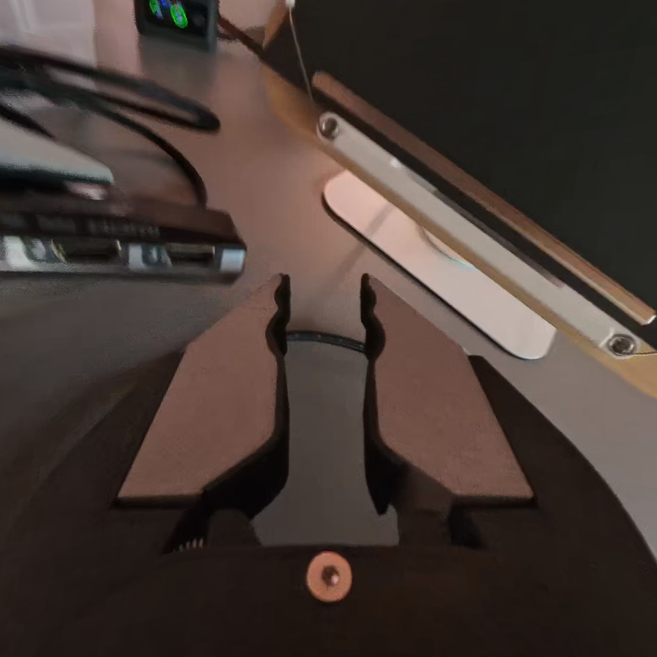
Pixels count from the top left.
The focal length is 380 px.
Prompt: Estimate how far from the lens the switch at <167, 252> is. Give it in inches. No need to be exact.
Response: 4 in

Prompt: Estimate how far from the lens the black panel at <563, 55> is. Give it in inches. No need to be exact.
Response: 7 in

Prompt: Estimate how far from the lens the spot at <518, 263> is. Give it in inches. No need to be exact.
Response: 8 in

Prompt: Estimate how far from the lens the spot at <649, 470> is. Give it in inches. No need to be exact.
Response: 11 in

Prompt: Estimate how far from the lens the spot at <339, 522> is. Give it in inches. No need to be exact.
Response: 8 in

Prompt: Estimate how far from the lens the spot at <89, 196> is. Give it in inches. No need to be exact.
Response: 5 in

